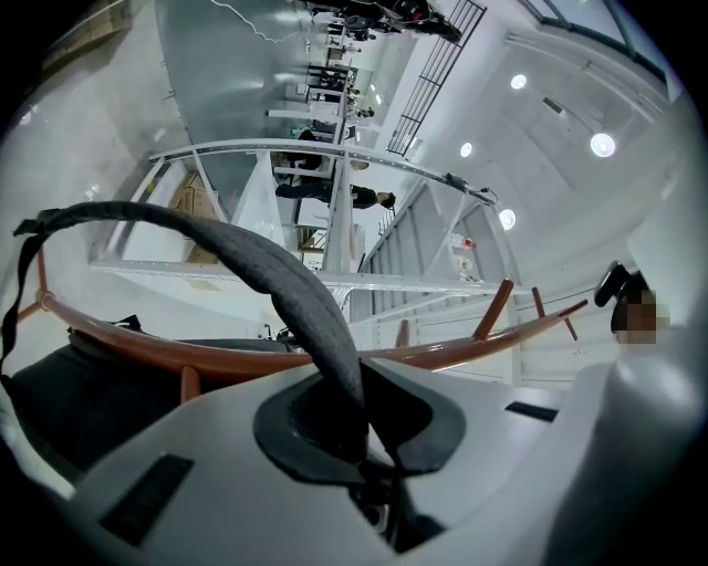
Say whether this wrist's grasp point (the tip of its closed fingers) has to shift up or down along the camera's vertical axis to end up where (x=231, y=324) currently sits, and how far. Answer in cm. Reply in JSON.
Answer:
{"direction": "down", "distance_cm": 40.8}

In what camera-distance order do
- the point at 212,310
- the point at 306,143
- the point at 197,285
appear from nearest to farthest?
the point at 306,143 < the point at 197,285 < the point at 212,310

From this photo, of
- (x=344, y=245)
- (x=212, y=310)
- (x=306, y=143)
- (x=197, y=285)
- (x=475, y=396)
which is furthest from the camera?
(x=212, y=310)

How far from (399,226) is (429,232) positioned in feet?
1.126

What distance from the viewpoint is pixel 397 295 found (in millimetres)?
1049

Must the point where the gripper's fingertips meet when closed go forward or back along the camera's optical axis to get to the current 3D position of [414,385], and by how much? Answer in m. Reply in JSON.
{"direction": "back", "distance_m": 0.041}

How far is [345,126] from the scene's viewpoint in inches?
52.10

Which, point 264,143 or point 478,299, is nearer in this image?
point 264,143

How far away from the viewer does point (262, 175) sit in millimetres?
590

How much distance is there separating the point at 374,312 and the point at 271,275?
4.646 feet

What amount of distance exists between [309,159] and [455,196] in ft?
6.663

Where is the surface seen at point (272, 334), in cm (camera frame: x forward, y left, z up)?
(290.9, 149.7, -98.8)

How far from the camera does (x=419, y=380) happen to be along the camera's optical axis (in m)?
0.072

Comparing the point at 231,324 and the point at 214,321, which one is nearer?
the point at 214,321

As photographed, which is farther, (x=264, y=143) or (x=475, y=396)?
(x=264, y=143)

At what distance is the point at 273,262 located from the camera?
74mm

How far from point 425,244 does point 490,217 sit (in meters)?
0.500

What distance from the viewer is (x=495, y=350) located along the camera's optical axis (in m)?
0.178

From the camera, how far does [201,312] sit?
1023mm

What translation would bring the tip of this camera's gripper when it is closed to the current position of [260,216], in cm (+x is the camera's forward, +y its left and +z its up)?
(54.1, 40.8, 34.2)

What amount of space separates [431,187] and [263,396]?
96.0 cm

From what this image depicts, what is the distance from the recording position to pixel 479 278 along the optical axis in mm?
861

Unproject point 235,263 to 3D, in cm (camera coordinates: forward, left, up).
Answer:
(6.4, 5.1, 0.8)

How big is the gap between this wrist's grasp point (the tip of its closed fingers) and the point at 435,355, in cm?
10.1

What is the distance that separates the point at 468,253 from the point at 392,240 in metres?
0.523

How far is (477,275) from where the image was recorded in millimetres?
878

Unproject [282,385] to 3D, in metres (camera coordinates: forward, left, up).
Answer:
(0.071, 0.034, -0.051)
